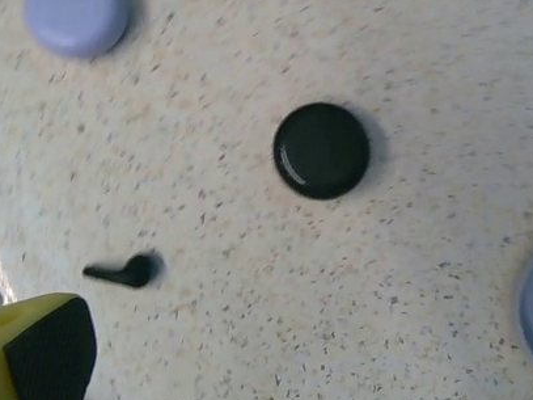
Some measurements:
Query: Measure the sideways offset of the black case at 322,151 from the jaws. Report lengths in cm. Answer in a sentence.
Result: It comes to 0.7 centimetres to the left.
Query: What forward advance puts the fingertips level with the black case at 322,151? Report lengths in cm. Tell me briefly.
Result: 15.2 centimetres ahead.
